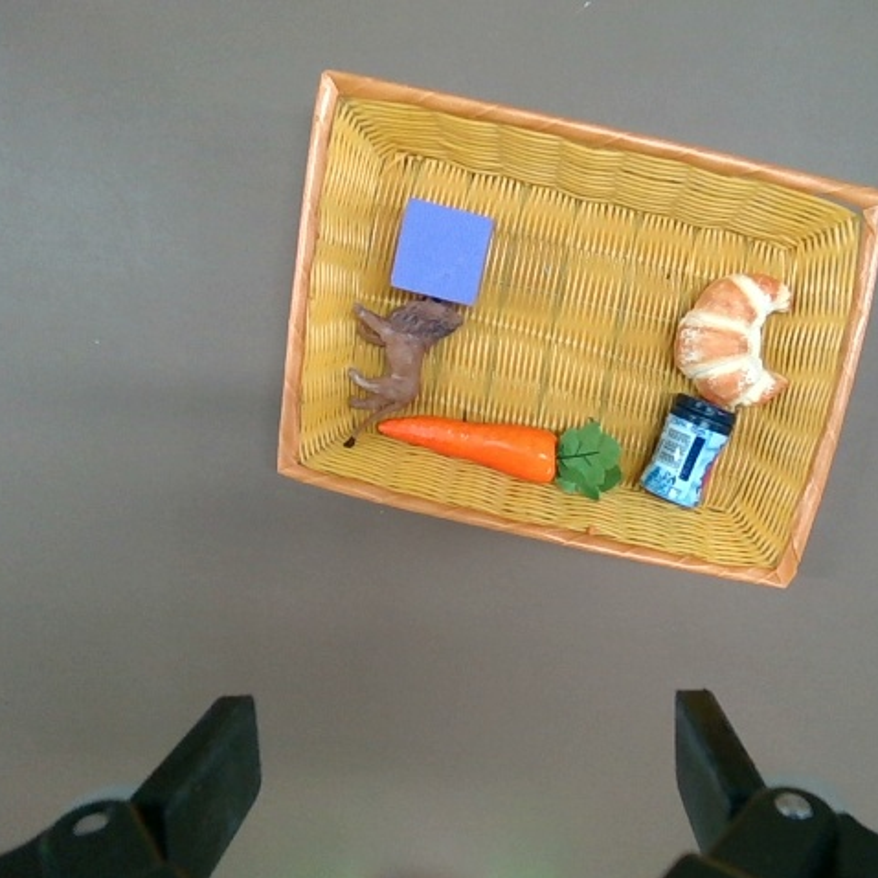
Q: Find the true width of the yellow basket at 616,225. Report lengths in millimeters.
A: I'd estimate 390 millimeters.
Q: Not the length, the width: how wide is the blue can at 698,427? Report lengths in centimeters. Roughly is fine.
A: 4 centimeters, roughly.
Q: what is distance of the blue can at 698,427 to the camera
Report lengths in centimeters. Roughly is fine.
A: Estimated at 52 centimeters.
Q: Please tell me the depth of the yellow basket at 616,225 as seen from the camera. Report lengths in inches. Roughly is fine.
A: The yellow basket at 616,225 sits about 21 inches away.
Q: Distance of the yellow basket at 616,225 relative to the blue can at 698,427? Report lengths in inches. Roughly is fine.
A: Somewhere around 6 inches.
